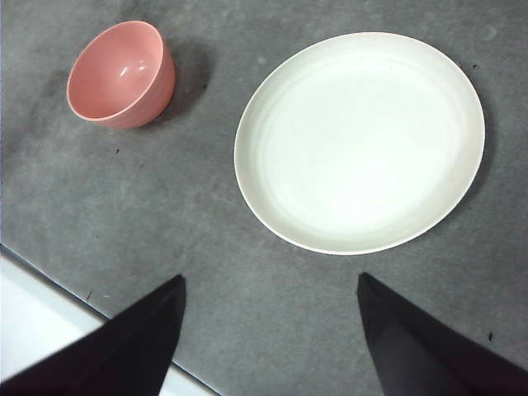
[request] How far are the fingers' ends from the white plate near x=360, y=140? Round it.
[reply] Looks like 23 cm.
[request] Shift the hand to face the bowl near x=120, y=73: how much over and up or down? Round it.
[reply] About 17 cm left and 5 cm up.
[request] Going 20 cm along the direction the fingers point: short of the bowl still? (Y/N)
[reply] Y
